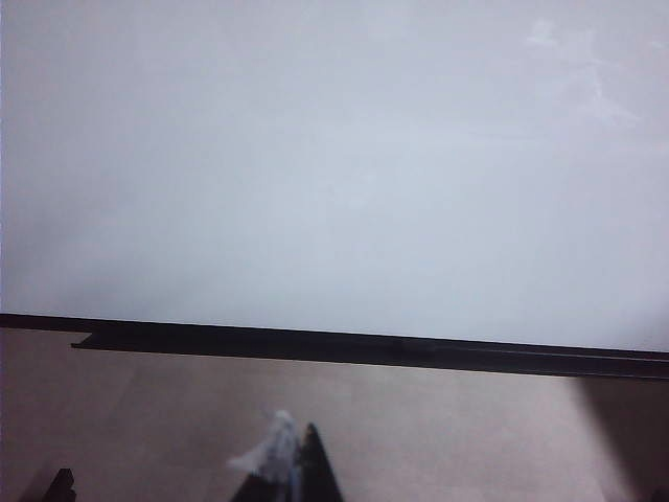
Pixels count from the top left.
### Judge whether the surface at <15, 361> lies more than 2 m away from the camera.
A. No B. Yes
A

### How far back from the lens is the surface at <272, 366>?
A. 1.44 m B. 2.37 m
A

### Let me know the depth of the surface at <101, 243>.
A. 0.43 m B. 0.84 m
A

### How far does the surface at <15, 426> lie from the point of view of this shot?
A. 0.73 m B. 3.16 m C. 1.19 m D. 1.93 m
C

### Which is the far one, the surface at <342, 374> or the surface at <214, 53>?
A. the surface at <214, 53> B. the surface at <342, 374>
B

